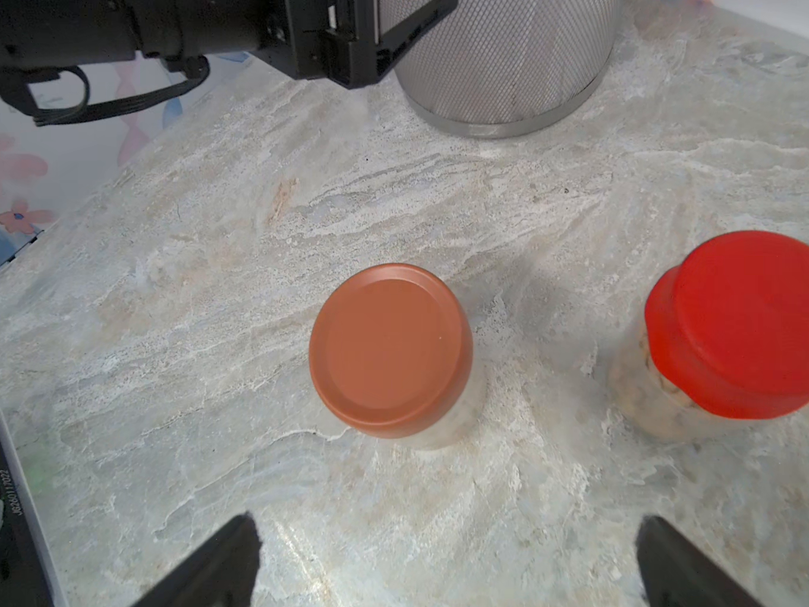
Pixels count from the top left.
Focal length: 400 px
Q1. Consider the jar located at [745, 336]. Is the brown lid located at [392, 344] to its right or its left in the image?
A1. left

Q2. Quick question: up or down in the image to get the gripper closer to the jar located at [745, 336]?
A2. up

